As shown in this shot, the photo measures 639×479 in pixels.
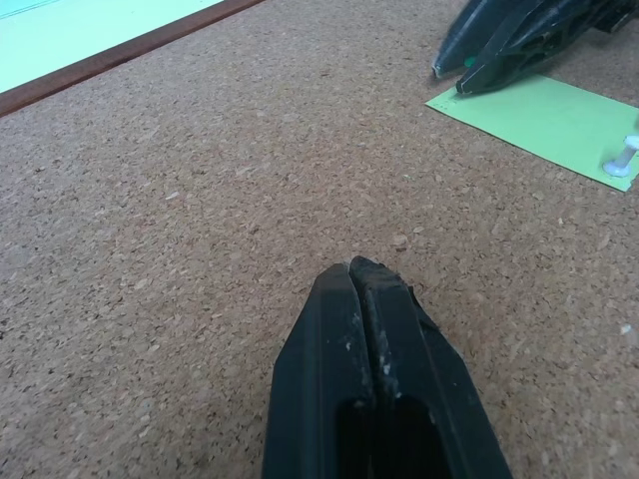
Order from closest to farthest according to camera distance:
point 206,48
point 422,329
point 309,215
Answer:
1. point 422,329
2. point 309,215
3. point 206,48

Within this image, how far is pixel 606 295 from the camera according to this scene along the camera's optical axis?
0.10 metres

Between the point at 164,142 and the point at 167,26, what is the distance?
112mm

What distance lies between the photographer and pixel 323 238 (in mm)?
118

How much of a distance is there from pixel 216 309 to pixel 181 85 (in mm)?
126

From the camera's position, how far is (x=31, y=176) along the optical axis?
147 mm

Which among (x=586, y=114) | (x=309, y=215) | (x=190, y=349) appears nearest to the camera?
(x=190, y=349)

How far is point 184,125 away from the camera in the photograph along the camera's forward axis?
6.35 inches

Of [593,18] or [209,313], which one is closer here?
[209,313]

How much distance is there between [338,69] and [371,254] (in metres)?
0.11

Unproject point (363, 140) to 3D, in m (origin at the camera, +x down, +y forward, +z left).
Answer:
(-0.038, 0.147, -0.017)

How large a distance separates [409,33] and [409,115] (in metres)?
0.08

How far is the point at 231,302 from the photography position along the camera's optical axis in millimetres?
106

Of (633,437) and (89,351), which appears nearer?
(633,437)

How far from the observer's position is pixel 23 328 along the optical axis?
4.14 inches

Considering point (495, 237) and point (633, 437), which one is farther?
point (495, 237)

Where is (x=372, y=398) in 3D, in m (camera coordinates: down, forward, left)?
(0.023, 0.057, -0.008)

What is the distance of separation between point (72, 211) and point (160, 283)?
0.05 meters

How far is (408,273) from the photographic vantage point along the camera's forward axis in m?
0.11

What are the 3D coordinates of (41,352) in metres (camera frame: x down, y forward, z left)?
(0.029, 0.100, 0.072)

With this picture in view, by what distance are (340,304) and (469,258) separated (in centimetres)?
5.2

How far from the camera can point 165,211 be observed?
0.426 feet

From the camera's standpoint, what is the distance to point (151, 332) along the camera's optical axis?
0.10 m
